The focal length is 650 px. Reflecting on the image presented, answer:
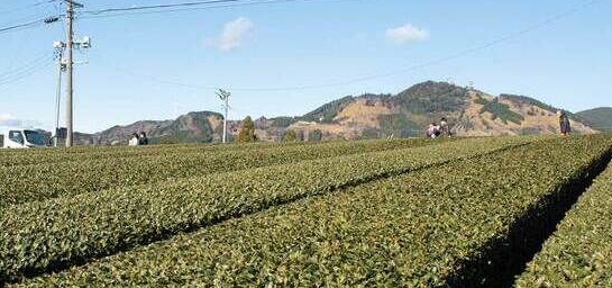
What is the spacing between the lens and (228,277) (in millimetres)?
5118

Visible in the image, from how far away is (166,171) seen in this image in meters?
18.2

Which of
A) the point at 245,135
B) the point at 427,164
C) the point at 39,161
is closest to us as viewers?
the point at 427,164

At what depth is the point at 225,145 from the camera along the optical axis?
39728 millimetres

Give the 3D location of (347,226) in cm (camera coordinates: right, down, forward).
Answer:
(44, 91, 729)

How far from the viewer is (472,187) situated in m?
10.8

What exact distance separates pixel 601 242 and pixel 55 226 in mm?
6106

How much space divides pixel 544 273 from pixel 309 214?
3249mm

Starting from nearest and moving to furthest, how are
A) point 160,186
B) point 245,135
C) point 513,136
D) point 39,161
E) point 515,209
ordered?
point 515,209 → point 160,186 → point 39,161 → point 513,136 → point 245,135

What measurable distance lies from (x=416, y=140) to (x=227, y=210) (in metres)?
33.0

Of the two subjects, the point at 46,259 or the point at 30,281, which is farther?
the point at 46,259

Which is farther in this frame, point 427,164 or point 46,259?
point 427,164

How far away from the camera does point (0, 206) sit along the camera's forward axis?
463 inches

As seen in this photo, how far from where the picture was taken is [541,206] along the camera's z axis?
1002cm

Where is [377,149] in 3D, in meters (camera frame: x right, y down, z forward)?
(3.39, 0.25, 32.42)

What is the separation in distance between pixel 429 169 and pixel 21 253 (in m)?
9.84

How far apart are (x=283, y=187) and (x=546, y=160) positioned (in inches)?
279

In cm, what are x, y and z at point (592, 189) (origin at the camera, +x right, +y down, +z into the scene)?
(457, 74, 1132)

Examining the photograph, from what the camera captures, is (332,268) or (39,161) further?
(39,161)

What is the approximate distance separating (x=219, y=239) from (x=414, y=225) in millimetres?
2131

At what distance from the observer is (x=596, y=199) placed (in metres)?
9.81

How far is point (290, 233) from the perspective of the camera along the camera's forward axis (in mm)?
7030

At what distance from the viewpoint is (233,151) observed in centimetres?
2777
